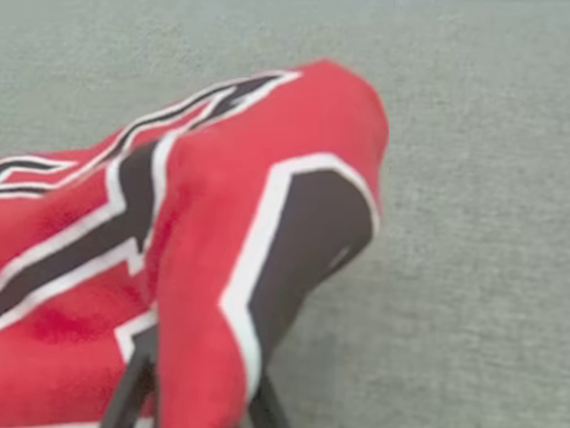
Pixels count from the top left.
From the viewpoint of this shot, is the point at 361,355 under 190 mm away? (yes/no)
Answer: Yes.
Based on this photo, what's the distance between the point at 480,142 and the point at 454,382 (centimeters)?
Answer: 8.9 cm or so.
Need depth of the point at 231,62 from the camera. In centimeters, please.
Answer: Somewhere near 26.4 cm.
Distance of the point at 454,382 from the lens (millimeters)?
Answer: Maybe 144 mm.
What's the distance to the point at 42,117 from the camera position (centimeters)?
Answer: 23.7 cm from the camera.
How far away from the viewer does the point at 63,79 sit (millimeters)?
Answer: Its depth is about 262 mm.
